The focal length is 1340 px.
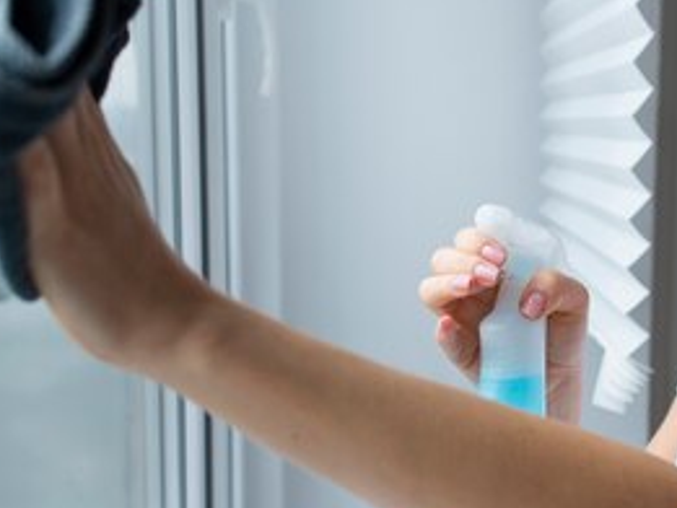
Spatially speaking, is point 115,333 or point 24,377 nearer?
point 115,333

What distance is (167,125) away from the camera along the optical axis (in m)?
1.32

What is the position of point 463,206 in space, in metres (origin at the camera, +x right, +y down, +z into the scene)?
(0.20, -0.08, 2.21)

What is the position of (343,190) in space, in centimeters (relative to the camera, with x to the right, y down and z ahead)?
(1, -10, 220)

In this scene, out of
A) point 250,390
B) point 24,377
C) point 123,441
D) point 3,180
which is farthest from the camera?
point 123,441

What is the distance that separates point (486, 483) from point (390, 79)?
1.70m

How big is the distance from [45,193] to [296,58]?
1.78 m

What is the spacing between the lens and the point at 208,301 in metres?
0.49

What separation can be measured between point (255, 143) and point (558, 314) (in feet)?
3.78

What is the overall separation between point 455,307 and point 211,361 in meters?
0.50

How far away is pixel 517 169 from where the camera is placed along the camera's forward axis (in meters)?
2.22

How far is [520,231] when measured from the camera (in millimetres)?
980

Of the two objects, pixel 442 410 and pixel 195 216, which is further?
pixel 195 216

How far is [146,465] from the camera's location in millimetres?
1289

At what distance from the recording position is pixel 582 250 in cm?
205

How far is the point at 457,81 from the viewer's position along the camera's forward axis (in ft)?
7.22

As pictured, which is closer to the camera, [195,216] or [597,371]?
[195,216]

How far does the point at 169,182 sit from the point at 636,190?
648 mm

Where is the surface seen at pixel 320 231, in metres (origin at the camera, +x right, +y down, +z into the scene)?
(-0.03, -0.04, 2.20)

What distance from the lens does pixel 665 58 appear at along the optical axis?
8.44 feet

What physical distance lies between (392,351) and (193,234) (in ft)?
3.06

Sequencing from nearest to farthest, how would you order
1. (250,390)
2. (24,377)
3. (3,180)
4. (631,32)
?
(3,180) → (250,390) → (24,377) → (631,32)

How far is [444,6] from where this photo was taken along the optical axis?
2.19 m
